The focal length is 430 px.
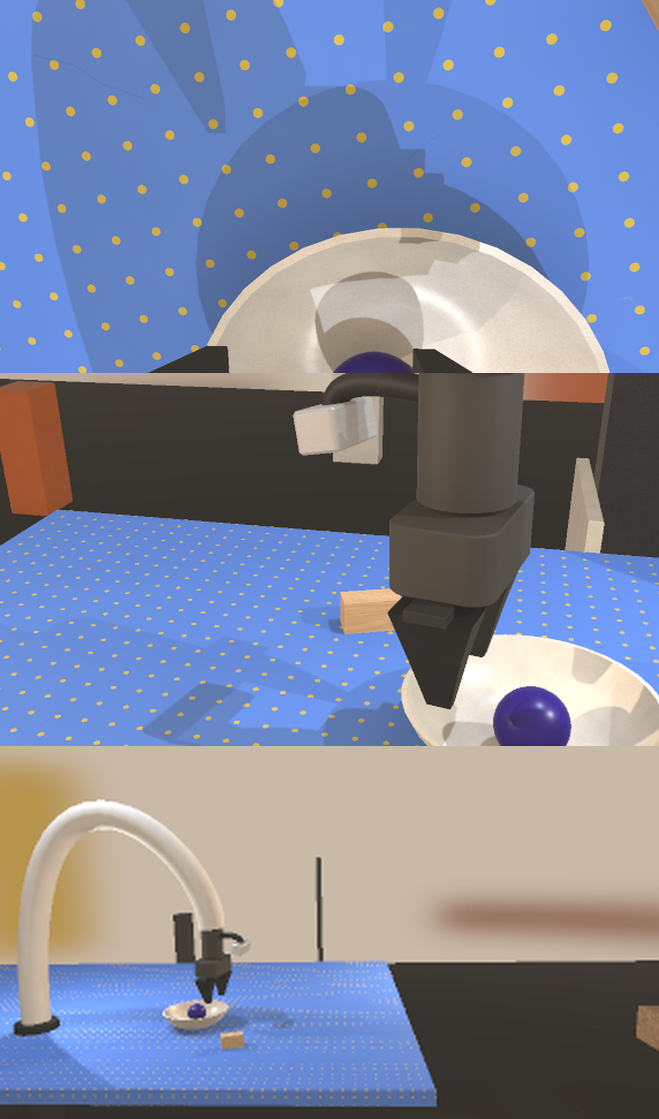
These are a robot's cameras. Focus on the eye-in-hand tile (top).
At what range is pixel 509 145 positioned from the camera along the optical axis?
6.54 inches

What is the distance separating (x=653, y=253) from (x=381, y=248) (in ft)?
0.36

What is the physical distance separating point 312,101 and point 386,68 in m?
0.03

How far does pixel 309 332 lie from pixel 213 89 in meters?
0.11

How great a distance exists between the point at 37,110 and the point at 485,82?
0.18 m

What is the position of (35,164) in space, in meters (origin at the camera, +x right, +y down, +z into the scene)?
(-0.124, -0.009, 0.185)

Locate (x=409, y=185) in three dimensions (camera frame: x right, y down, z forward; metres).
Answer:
(0.032, 0.000, 0.173)

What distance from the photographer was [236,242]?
18.4 centimetres

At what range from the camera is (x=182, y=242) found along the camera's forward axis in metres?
0.19

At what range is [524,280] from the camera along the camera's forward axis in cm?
14.3

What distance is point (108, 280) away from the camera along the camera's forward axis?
0.633 ft

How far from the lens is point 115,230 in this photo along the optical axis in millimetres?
188

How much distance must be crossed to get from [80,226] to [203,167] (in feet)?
0.20

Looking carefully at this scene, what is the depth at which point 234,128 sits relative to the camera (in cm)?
17.4

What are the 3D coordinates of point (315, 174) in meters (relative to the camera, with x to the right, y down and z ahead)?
(-0.006, -0.005, 0.175)

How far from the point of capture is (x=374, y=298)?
17.9 cm

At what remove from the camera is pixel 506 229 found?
173 mm
